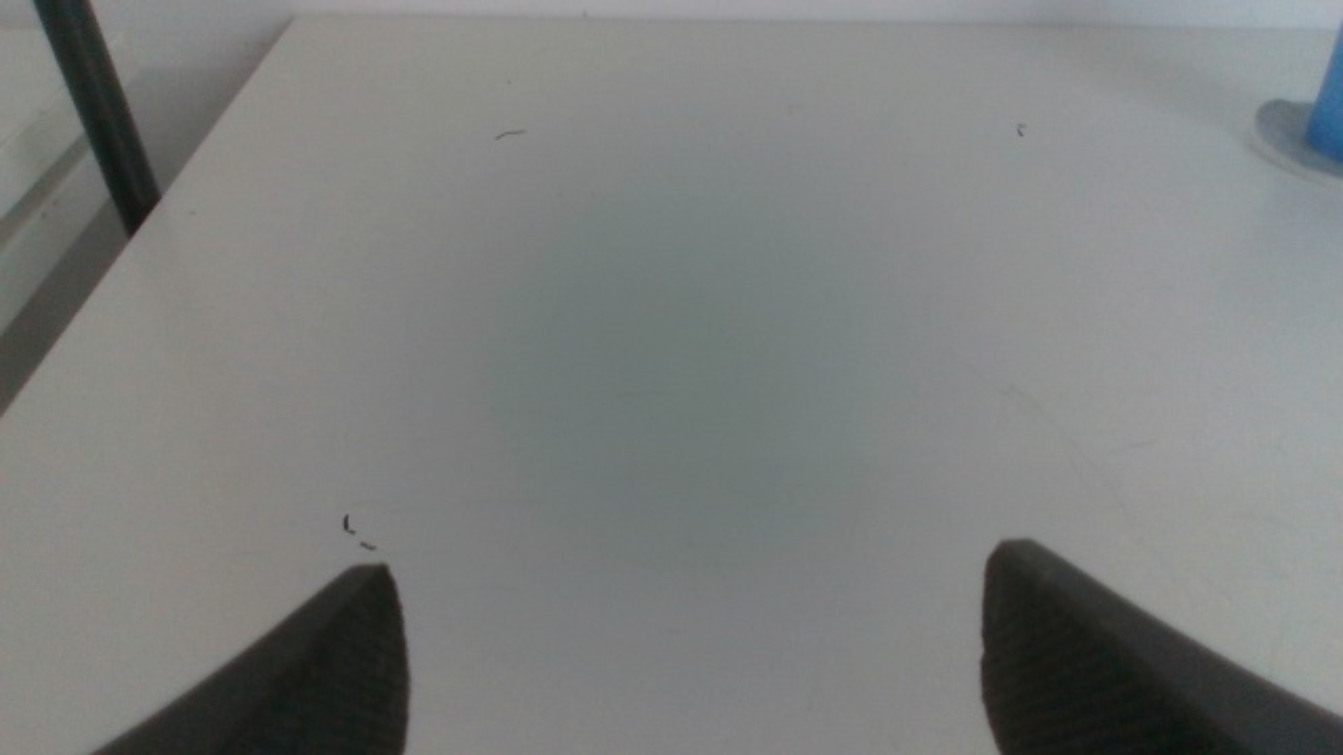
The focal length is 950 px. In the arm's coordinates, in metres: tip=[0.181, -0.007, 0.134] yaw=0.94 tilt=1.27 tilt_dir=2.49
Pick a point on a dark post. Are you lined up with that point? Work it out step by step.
Dark post: at (95, 105)
Going straight down, the gripper lands: below the picture
Error right in the picture ≈ -0.231 m
Error up in the picture ≈ 0.299 m
Picture right, in the arm's axes = (cos(yaw), sin(yaw)) = (cos(0.94), sin(0.94)) = (0.590, 0.808)
Picture up, in the arm's axes = (-sin(yaw), cos(yaw)) = (-0.808, 0.590)
Move = error right * picture right + error up * picture up = -0.231 * (0.590, 0.808) + 0.299 * (-0.808, 0.590) = (-0.378, -0.010) m
New position = tip + move = (0.181, -0.007) + (-0.378, -0.010) = (-0.197, -0.017) m
Length of the move = sqrt((-0.378)^2 + (-0.010)^2) = 0.378 m
Lined up (within 0.02 m)? 0.378 >= 0.02, so no
